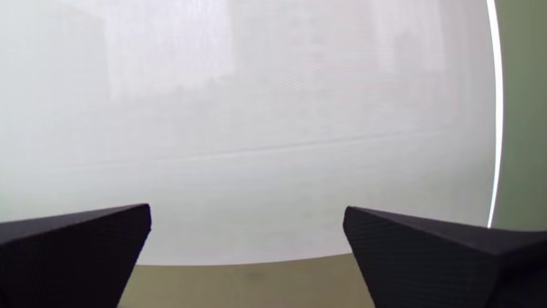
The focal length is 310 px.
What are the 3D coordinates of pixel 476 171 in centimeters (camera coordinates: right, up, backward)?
(46.2, -4.6, -59.5)

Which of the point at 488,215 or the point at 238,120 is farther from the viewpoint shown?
the point at 488,215

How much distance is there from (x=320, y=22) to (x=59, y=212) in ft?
2.219

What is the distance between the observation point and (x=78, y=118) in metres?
0.530

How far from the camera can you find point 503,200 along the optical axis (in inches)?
24.56

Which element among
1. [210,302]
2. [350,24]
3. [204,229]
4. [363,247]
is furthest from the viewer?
[204,229]

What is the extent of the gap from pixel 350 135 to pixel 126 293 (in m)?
0.502

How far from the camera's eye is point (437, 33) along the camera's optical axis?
52.8cm

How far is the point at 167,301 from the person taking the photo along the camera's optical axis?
45.6 cm

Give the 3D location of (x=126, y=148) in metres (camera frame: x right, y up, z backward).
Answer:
(-0.280, 0.008, -0.547)

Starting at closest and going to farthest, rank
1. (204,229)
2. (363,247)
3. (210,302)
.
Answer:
(363,247), (210,302), (204,229)

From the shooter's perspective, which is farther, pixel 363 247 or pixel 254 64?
pixel 254 64

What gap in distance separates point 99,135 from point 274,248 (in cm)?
41.2

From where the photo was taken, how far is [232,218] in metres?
0.580

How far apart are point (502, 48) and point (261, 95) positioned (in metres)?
0.572

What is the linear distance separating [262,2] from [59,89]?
443 mm

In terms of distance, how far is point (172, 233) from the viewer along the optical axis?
582 mm

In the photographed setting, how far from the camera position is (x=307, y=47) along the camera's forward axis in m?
0.525

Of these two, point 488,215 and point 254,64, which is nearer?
point 254,64

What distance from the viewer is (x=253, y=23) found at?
1.678 feet

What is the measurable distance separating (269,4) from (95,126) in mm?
404

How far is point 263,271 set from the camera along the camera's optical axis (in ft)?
1.763

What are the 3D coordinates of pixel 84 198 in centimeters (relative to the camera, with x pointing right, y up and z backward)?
(-39.6, -10.0, -56.3)
